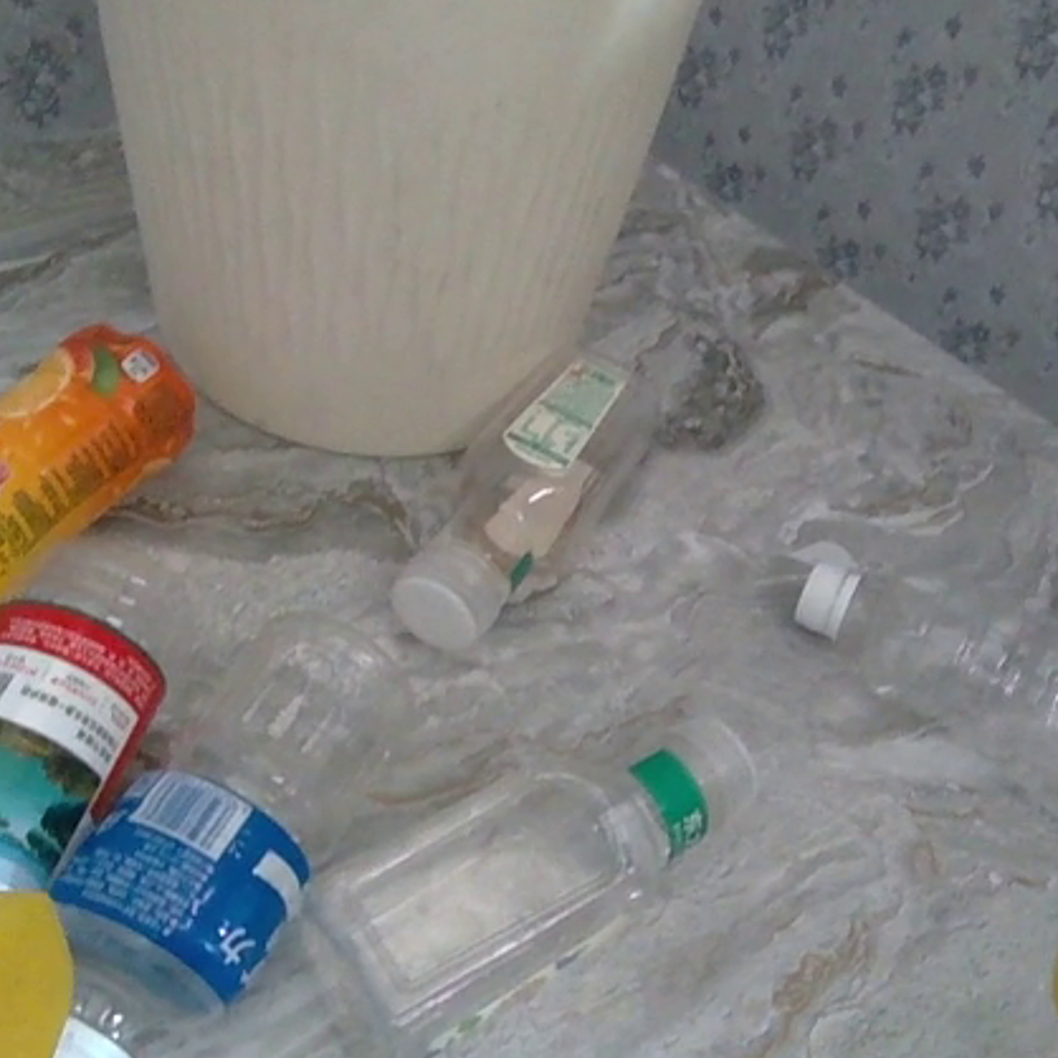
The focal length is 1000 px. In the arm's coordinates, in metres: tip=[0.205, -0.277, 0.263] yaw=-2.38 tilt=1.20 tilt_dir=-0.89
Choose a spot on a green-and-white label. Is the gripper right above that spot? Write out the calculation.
Green-and-white label: pixel (547, 436)
Spot straight below the gripper: below the image
Offset right in the image: about 0.032 m
Offset up in the image: about 0.293 m
Image right, in the arm's axes = (cos(yaw), sin(yaw)) = (cos(-2.38), sin(-2.38)) = (-0.724, -0.690)
Image up, in the arm's axes = (-sin(yaw), cos(yaw)) = (0.690, -0.724)
Move = offset right * image right + offset up * image up = 0.032 * (-0.724, -0.690) + 0.293 * (0.690, -0.724) = (0.179, -0.234) m
Target = tip + move = (0.205, -0.277) + (0.179, -0.234) = (0.384, -0.511) m
Length of the move = sqrt(0.179^2 + (-0.234)^2) = 0.295 m
Lined up (within 0.02 m)? 0.295 >= 0.02, so no
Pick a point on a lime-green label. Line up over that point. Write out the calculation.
Lime-green label: pixel (666, 778)
Spot straight below the gripper: below the image
Offset right in the image: about 0.078 m
Offset up in the image: about 0.143 m
Image right, in the arm's axes = (cos(yaw), sin(yaw)) = (cos(-2.38), sin(-2.38)) = (-0.724, -0.690)
Image up, in the arm's axes = (-sin(yaw), cos(yaw)) = (0.690, -0.724)
Move = offset right * image right + offset up * image up = 0.078 * (-0.724, -0.690) + 0.143 * (0.690, -0.724) = (0.042, -0.157) m
Target = tip + move = (0.205, -0.277) + (0.042, -0.157) = (0.247, -0.434) m
Length of the move = sqrt(0.042^2 + (-0.157)^2) = 0.163 m
Already lined up (within 0.02 m)? 0.163 >= 0.02, so no
